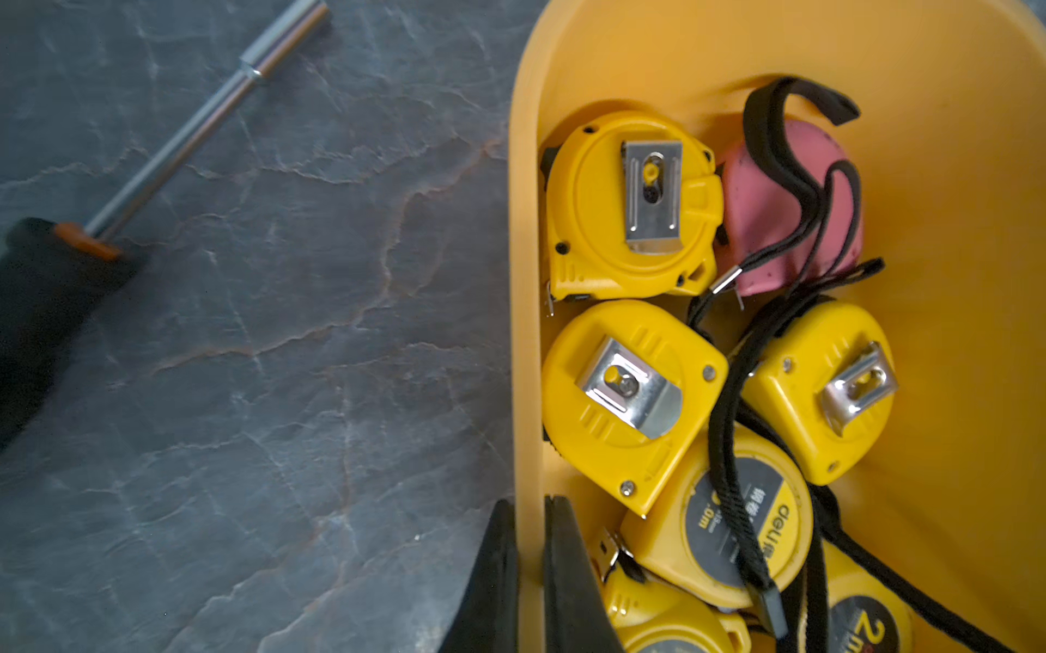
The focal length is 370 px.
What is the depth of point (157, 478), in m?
0.122
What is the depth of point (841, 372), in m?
0.128
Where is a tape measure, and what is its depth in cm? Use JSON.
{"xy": [822, 384], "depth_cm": 12.8}
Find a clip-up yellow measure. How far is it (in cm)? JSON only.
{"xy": [633, 377], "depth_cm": 11.9}
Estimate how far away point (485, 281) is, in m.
0.139
